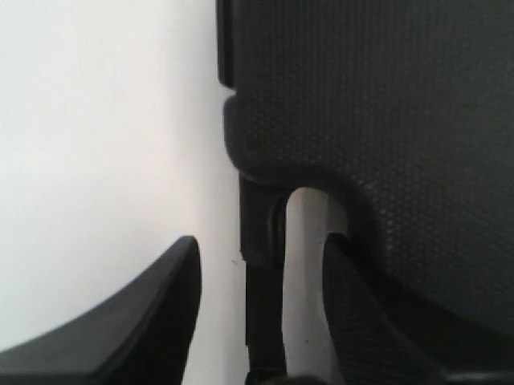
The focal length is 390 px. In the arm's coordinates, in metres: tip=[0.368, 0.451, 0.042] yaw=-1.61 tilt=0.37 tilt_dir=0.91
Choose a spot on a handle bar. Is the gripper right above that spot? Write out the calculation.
Handle bar: at (261, 314)
Going straight down, the gripper lands at: (275, 267)
Error right in the image ≈ -0.006 m
Error up in the image ≈ -0.022 m
Image right, in the arm's axes = (cos(yaw), sin(yaw)) = (cos(-1.61), sin(-1.61)) = (-0.039, -0.999)
Image up, in the arm's axes = (-sin(yaw), cos(yaw)) = (0.999, -0.039)
Move = error right × image right + error up × image up = -0.006 × (-0.039, -0.999) + (-0.022) × (0.999, -0.039) = (-0.022, 0.007) m
Target = tip + move = (0.368, 0.451) + (-0.022, 0.007) = (0.346, 0.458) m
Length of the move = √((-0.022)² + 0.007²) = 0.023 m
Lined up (within 0.02 m)? 0.023 ≥ 0.02, so no
